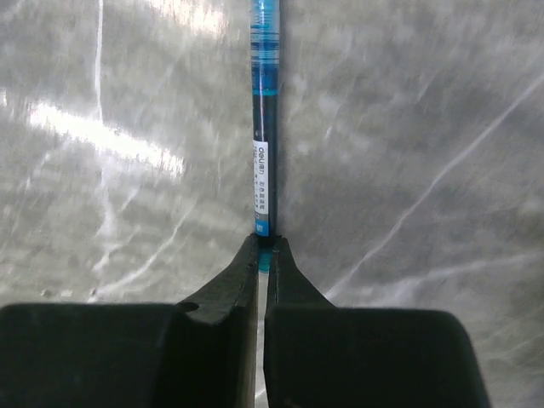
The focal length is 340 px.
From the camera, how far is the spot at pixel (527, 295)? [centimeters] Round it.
Around 16 cm.
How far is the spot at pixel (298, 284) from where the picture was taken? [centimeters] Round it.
It's 9 cm away.
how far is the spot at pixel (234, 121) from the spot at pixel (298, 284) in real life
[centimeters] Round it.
7 cm or so.
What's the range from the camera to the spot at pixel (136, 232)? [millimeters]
About 152 mm.
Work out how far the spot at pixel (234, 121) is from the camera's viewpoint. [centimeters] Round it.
Around 13 cm.
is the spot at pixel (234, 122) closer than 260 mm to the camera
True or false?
True
